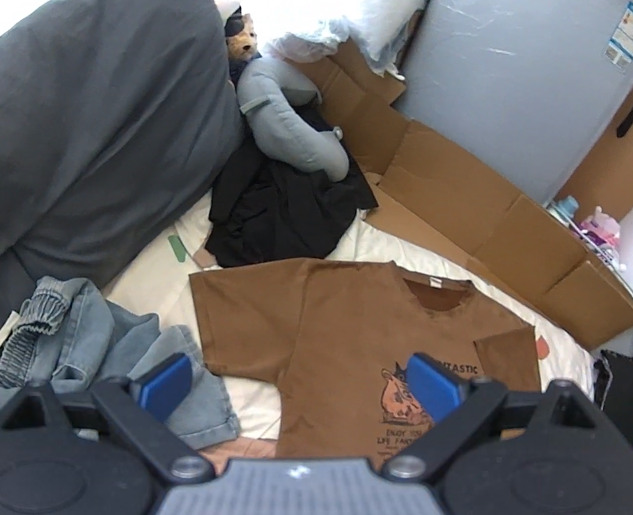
sensor-to-point at [531, 22] distance (cm): 49.0
measured distance the point at [41, 43] to the point at [308, 299] (cm): 53.2
the point at [308, 299] depth value (cm): 59.8
